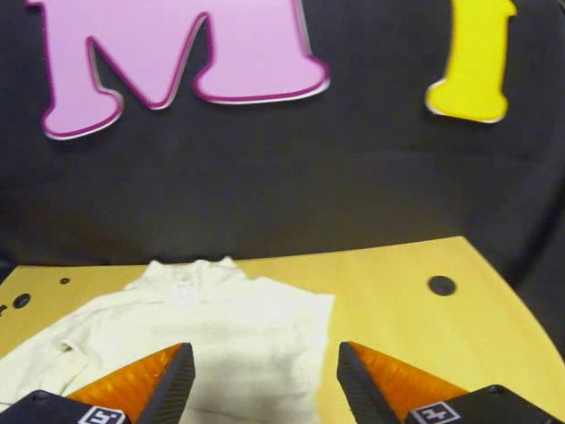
3D dist the spot at pixel x=319, y=295 to the spot at pixel x=294, y=308 - 4.8 cm
camera-to-spot at pixel x=53, y=79 distance - 23.5 cm
closest between the spot at pixel x=294, y=308 and the spot at pixel x=47, y=120 - the spot at pixel x=47, y=120
